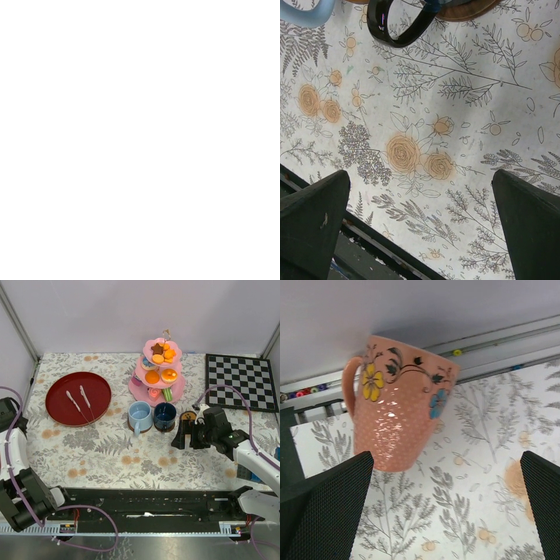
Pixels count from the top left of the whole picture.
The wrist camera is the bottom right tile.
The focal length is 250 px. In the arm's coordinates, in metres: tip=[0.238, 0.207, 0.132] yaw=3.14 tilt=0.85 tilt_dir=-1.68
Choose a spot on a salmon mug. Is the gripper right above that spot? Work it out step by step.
Salmon mug: pixel (398, 405)
Spot straight below the gripper: (436, 437)
Offset right in the image ~ -0.032 m
Offset up in the image ~ 0.030 m
Image right, in the arm's axes = (cos(yaw), sin(yaw)) = (cos(3.14), sin(3.14)) = (-1.000, 0.002)
Image up, in the arm's axes = (-sin(yaw), cos(yaw)) = (-0.002, -1.000)
Move = offset right * image right + offset up * image up = -0.032 * (-1.000, 0.002) + 0.030 * (-0.002, -1.000) = (0.032, -0.030) m
Target = tip + move = (0.238, 0.207) + (0.032, -0.030) = (0.270, 0.177) m
Length of the move = sqrt(0.032**2 + (-0.030)**2) = 0.044 m
Lined up (within 0.02 m)? 0.044 >= 0.02, so no
